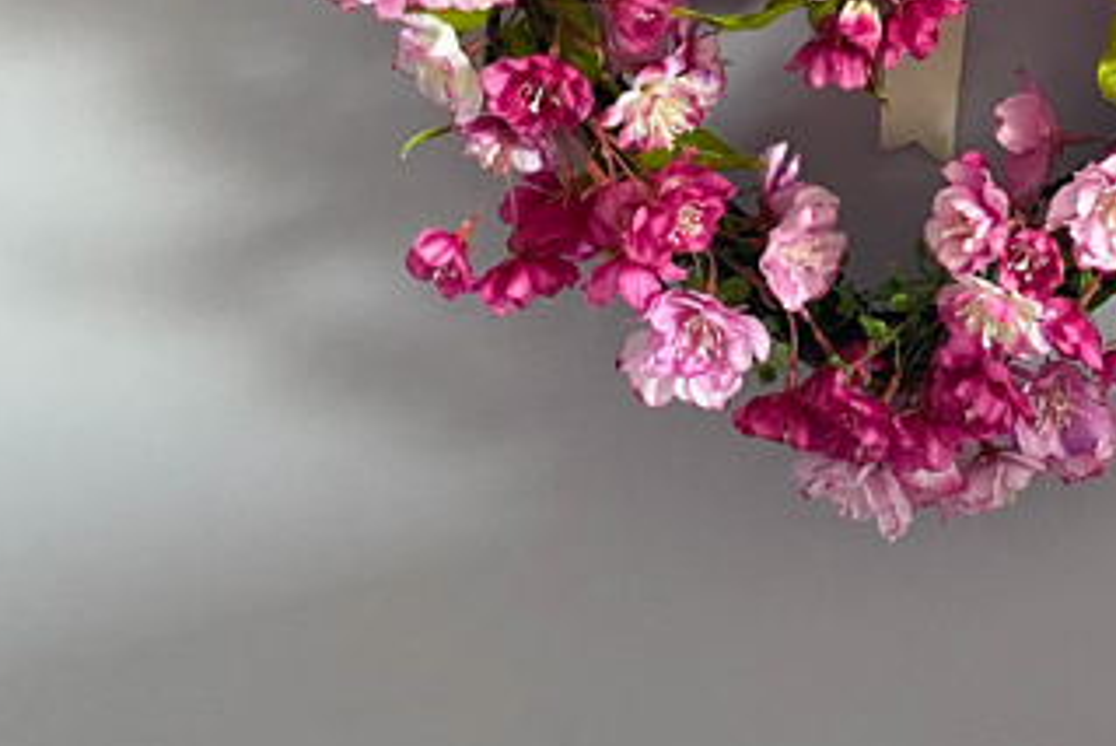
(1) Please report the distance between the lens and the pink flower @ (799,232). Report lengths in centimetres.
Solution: 93.7
